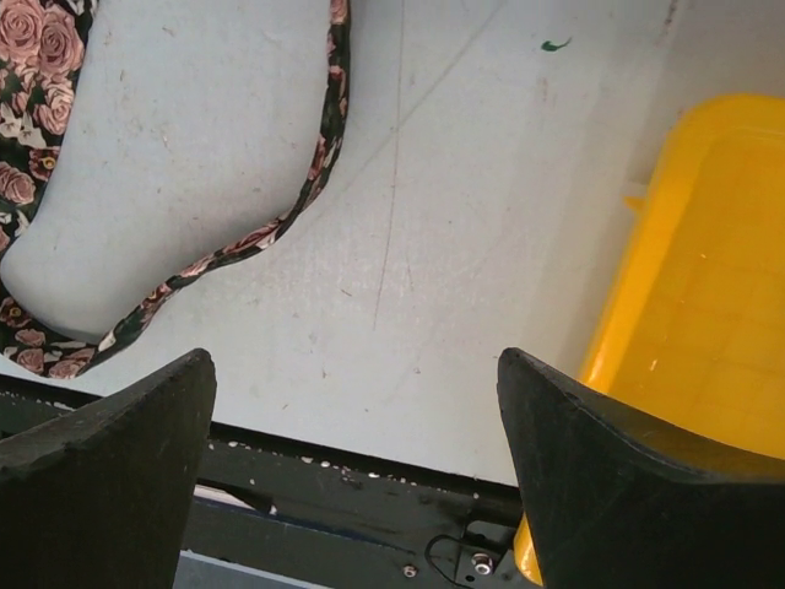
**Is the yellow tray at pixel (718, 352) left or right of the gripper, and by how much?**
right by 0.185 meters

**Given the gripper's current pointing direction, how far ahead of the fingertips is the fabric at pixel (43, 27)?**
0.202 meters

**How far forward, along the gripper's axis, is the yellow tray at pixel (718, 352) from the tips of the jaws?**
0.065 meters

**to reach the fabric at pixel (43, 27) do the jaws go right? Yes or no?**
no

